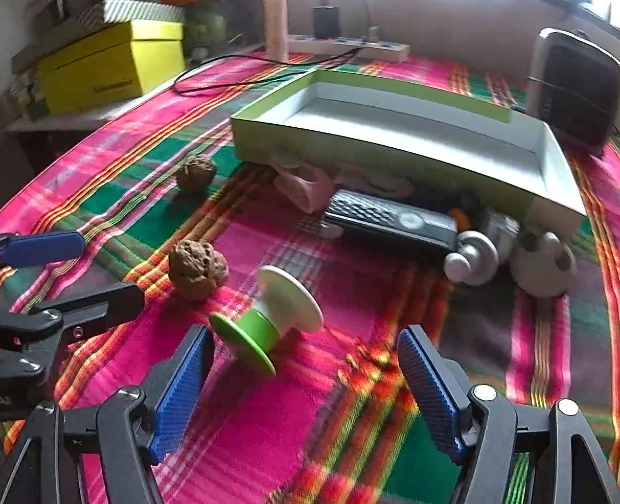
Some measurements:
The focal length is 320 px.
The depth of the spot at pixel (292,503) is 0.08m.
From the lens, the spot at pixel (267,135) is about 0.20m away.
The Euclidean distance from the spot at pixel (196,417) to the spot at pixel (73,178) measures 0.27m.
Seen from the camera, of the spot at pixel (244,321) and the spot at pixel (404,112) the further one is the spot at pixel (404,112).
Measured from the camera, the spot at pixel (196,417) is 0.11m away.
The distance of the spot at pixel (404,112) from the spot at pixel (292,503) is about 0.31m.
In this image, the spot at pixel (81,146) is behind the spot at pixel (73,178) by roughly 0.05m.
